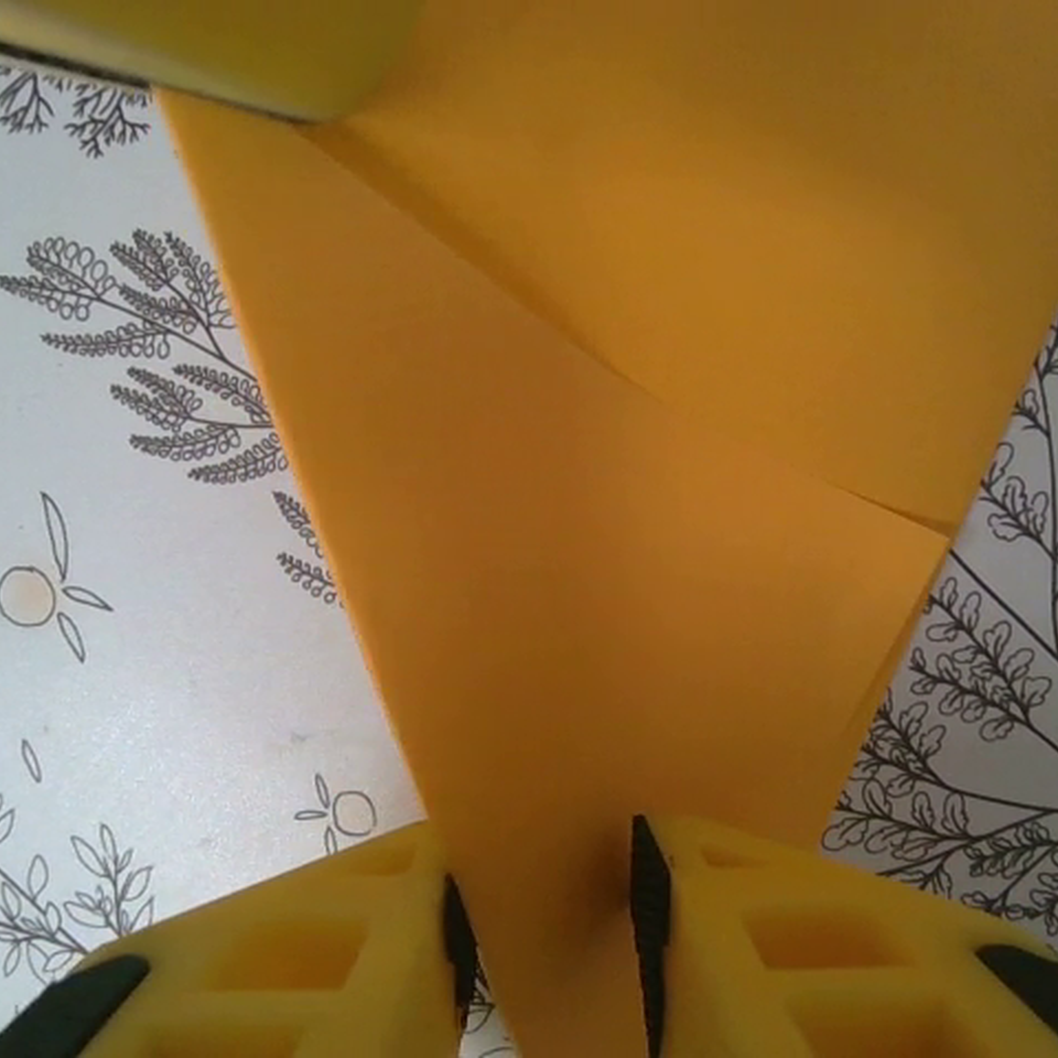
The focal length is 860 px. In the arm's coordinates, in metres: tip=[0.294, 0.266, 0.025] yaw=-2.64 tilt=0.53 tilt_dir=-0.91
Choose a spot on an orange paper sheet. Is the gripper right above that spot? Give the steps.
Orange paper sheet: at (620, 616)
Spot straight below the gripper: (559, 848)
Gap right in the image ≈ 0.008 m
Gap up in the image ≈ 0.025 m
Image right, in the arm's axes = (cos(yaw), sin(yaw)) = (cos(-2.64), sin(-2.64)) = (-0.877, -0.481)
Image up, in the arm's axes = (-sin(yaw), cos(yaw)) = (0.481, -0.877)
Move = gap right × image right + gap up × image up = 0.008 × (-0.877, -0.481) + 0.025 × (0.481, -0.877) = (0.005, -0.026) m
Goal = tip + move = (0.294, 0.266) + (0.005, -0.026) = (0.299, 0.240) m
Distance to move = √(0.005² + (-0.026)²) = 0.026 m
Lined up (within 0.02 m)? 0.026 ≥ 0.02, so no
